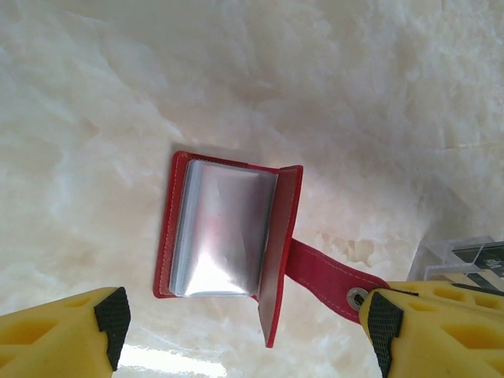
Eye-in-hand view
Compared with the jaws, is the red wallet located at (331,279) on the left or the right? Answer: right
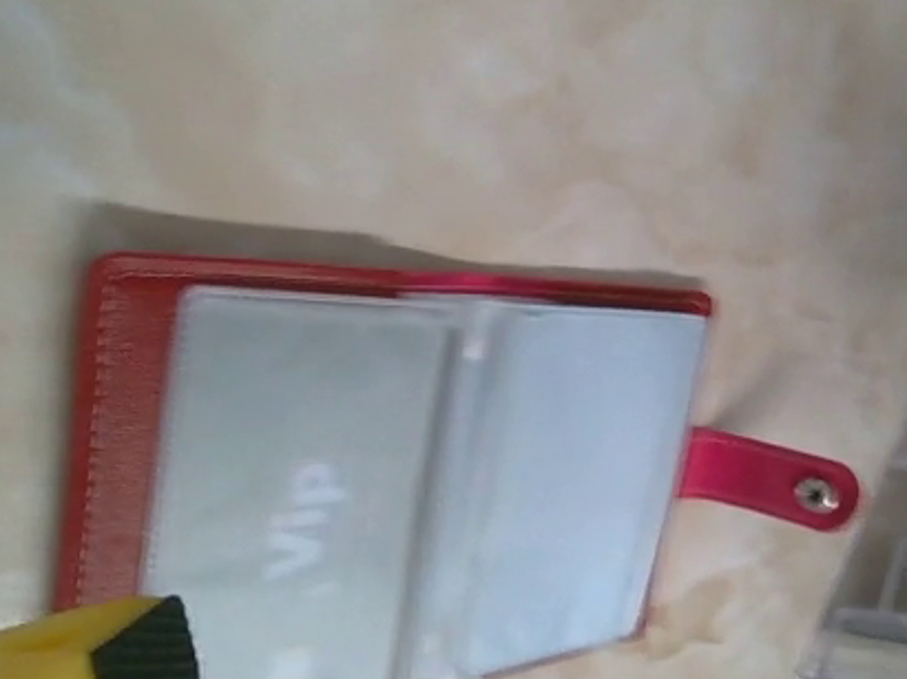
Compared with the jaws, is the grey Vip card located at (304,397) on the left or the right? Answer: left
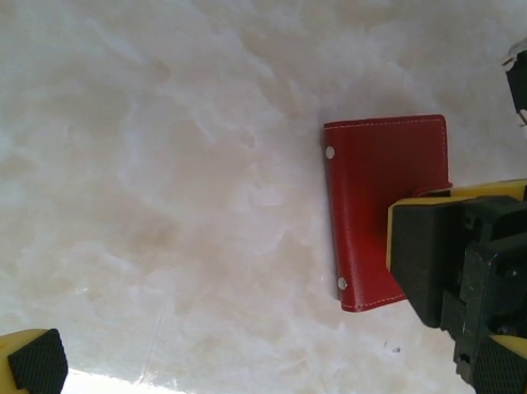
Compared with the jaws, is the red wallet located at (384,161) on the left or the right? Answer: right
